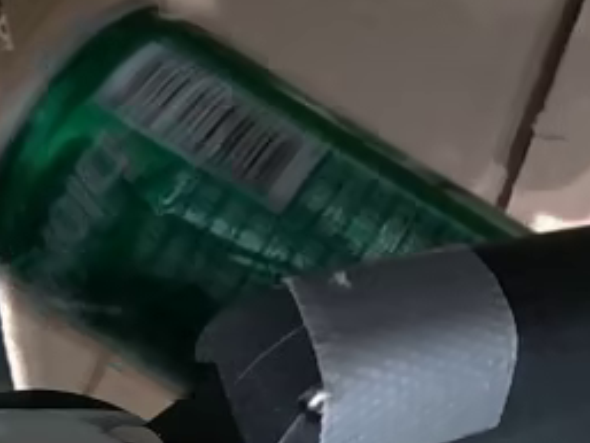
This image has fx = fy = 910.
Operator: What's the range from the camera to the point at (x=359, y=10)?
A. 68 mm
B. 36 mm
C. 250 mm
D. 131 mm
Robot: C. 250 mm
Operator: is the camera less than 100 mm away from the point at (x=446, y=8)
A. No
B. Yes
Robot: A. No
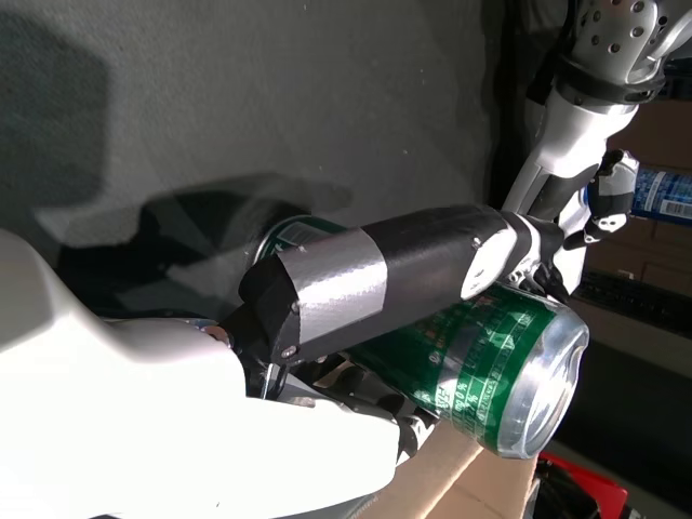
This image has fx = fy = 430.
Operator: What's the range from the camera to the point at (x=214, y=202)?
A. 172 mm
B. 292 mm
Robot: A. 172 mm
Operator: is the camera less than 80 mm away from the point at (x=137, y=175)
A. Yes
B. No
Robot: B. No
